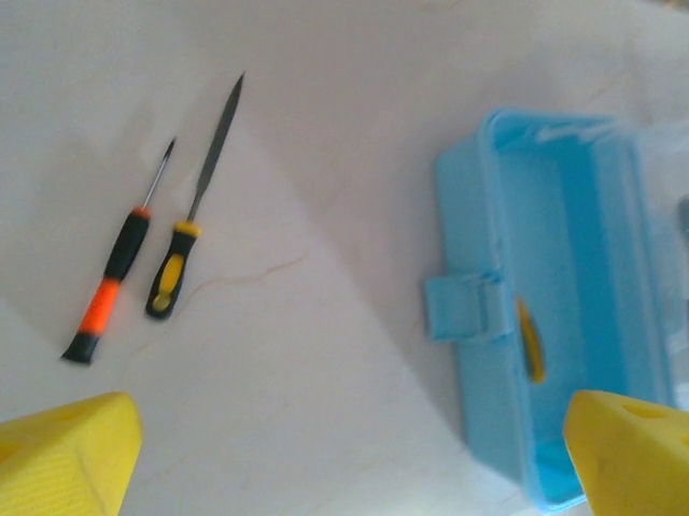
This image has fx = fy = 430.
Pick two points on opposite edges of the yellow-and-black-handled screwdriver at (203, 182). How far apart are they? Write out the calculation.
Physical size ≈ 17.2 cm
Opposite edges: (155, 318), (241, 76)
Size in pixels = √((241 - 155)² + (318 - 76)²) = 257 px
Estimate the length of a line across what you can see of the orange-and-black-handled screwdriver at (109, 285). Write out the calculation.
Physical size ≈ 13.6 cm
Opposite edges: (75, 361), (171, 152)
Size in pixels = √((171 - 75)² + (361 - 152)²) = 230 px
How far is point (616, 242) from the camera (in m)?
0.341
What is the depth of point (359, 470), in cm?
29.5
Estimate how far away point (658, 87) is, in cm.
47.0
